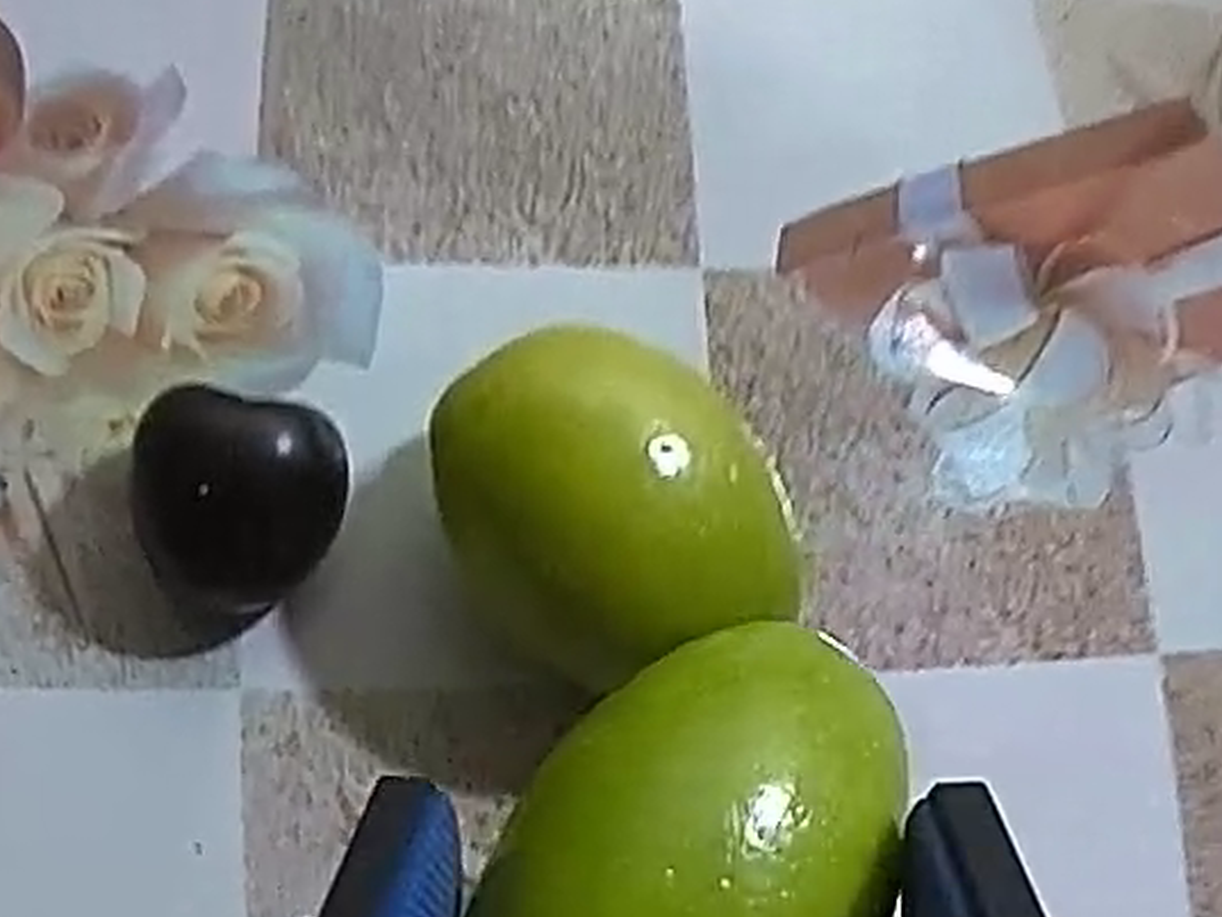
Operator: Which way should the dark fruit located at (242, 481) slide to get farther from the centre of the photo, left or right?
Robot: Left.
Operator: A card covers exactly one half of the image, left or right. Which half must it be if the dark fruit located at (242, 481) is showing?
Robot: Right.
